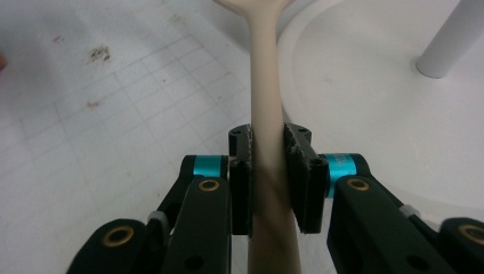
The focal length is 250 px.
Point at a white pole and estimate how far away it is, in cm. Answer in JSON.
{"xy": [461, 31], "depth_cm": 13.2}
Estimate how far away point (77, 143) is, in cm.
16.5
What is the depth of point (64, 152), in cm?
16.2
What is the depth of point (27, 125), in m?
0.176
